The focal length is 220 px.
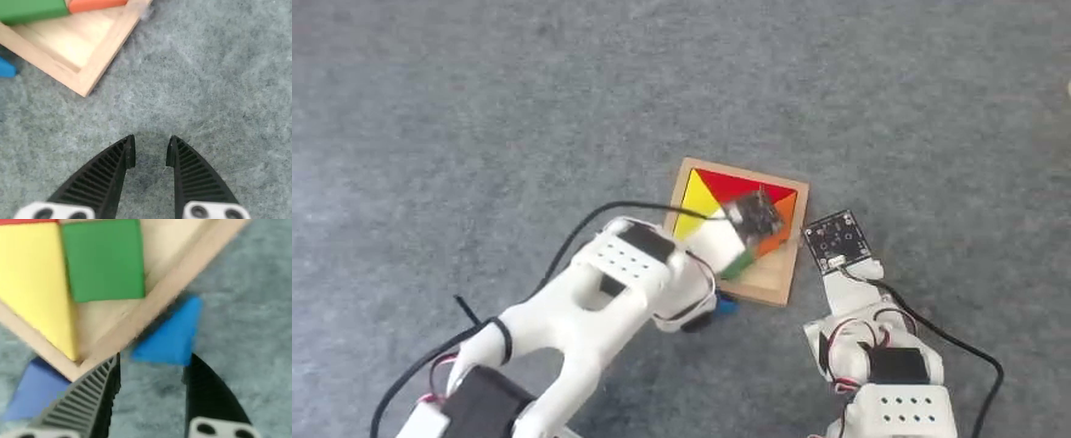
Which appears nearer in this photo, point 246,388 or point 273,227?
point 273,227

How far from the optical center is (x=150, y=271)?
4.46 inches

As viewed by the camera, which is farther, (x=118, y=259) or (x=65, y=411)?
(x=118, y=259)

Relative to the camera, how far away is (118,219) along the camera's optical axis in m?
0.100

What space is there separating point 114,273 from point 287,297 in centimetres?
8.8

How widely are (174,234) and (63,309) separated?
6.7 cm

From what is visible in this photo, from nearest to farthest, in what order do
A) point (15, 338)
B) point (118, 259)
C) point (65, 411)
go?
1. point (65, 411)
2. point (118, 259)
3. point (15, 338)

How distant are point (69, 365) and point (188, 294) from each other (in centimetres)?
7.6

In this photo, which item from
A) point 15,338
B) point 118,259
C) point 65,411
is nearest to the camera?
point 65,411

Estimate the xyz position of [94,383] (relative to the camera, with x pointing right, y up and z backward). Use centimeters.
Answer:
(-2.3, -2.4, -9.9)

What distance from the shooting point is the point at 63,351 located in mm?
122

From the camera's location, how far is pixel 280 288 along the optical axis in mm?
114

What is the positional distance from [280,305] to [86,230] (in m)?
0.103

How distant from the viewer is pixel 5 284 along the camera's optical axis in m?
0.114

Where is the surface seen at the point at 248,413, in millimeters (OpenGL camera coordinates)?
(61, -51, -135)

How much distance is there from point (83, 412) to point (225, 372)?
83mm

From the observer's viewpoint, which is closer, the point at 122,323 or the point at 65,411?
the point at 65,411

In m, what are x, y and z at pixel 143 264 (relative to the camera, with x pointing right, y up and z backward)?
(-0.001, 0.033, -0.113)

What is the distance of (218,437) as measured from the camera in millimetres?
70

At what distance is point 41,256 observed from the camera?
0.354ft

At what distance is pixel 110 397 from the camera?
101mm

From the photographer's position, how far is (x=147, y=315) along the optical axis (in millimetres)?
117

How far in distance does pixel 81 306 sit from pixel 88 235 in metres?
0.036
